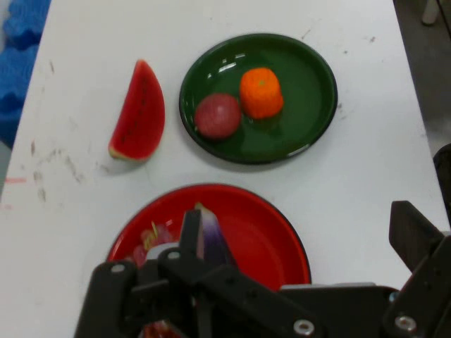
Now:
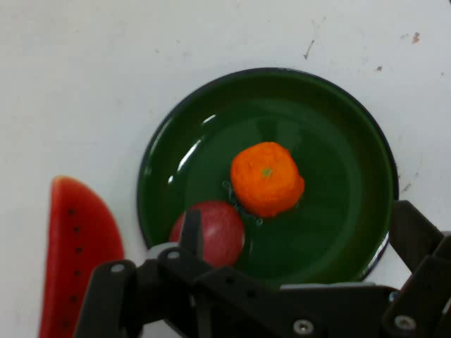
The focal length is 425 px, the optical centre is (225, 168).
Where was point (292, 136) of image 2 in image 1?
[283, 79]
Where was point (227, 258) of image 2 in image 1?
[227, 125]
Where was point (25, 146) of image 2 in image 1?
[114, 58]
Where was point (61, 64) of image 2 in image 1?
[148, 16]
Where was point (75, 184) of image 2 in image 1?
[148, 69]
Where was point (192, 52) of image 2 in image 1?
[233, 23]
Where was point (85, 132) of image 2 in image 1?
[154, 56]
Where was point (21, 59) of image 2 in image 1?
[122, 9]
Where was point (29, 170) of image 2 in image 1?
[114, 71]
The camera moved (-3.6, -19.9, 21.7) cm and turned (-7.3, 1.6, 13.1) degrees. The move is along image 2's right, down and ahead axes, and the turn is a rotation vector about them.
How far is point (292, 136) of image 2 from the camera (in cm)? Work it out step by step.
In image 1: (283, 79)
Lens distortion: small
With the camera's turn undone = (283, 79) rotated by (7.3, -1.6, -13.1) degrees = (244, 11)
Shift in y = 11 − 136 = -125 px
Pixels from centre = 11 − 168 = -157 px
Depth = (focal length × move down − pixels from centre × move ahead) ÷ shift = (425 × (-19.9) − (-157) × 21.7) ÷ (-125) = (-8457.5 − (-3406.9)) ÷ (-125) = -5050.6 ÷ (-125) = 40.4 cm
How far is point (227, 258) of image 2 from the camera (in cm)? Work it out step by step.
In image 1: (227, 125)
Lens distortion: small
With the camera's turn undone = (227, 125) rotated by (7.3, -1.6, -13.1) degrees = (199, 72)
Shift in y = 72 − 258 = -186 px
Pixels from centre = 72 − 168 = -96 px
Depth = (focal length × move down − pixels from centre × move ahead) ÷ shift = (425 × (-19.9) − (-96) × 21.7) ÷ (-186) = (-8457.5 − (-2083.2)) ÷ (-186) = -6374.3 ÷ (-186) = 34.3 cm
